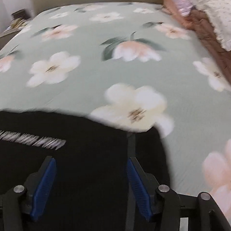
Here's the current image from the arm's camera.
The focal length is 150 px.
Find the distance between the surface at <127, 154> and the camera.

28.9 centimetres

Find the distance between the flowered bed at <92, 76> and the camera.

43.6 centimetres

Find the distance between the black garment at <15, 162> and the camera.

26.1 centimetres

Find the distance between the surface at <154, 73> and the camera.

44.0 centimetres

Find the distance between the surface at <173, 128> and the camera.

33.1 centimetres

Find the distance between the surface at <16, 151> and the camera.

27.8 centimetres

